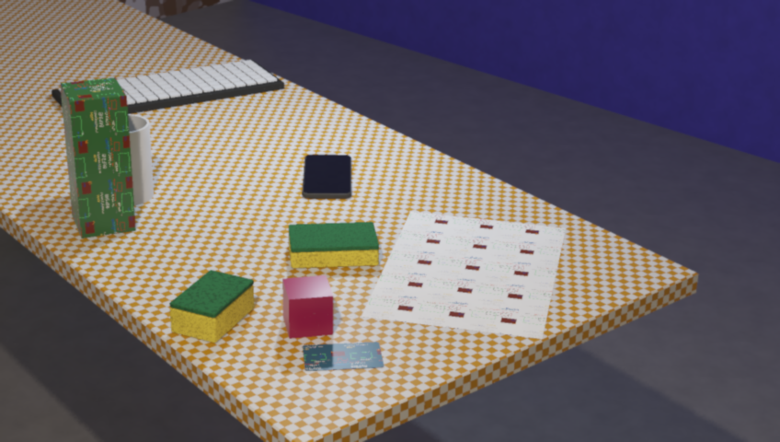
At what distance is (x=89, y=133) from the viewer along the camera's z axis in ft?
5.44

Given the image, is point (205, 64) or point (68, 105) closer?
point (68, 105)

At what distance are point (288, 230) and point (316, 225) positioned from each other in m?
0.04

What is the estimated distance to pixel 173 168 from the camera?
6.317ft

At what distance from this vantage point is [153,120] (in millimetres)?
2095

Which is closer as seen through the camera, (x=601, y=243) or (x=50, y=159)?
(x=601, y=243)

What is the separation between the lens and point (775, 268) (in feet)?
10.51

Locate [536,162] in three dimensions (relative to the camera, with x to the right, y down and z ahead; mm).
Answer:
(415, -165, 3768)

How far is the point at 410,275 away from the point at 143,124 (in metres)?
0.45

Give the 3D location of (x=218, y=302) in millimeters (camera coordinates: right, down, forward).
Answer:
(-192, 91, 1489)

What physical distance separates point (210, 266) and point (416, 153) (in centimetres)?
46.1

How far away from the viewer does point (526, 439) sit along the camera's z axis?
99.82 inches

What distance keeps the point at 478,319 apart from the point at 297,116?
27.17 inches

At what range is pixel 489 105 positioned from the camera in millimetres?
4178

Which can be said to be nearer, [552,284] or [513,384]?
[552,284]

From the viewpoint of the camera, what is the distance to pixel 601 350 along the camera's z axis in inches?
111.82

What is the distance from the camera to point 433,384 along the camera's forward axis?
1.42m
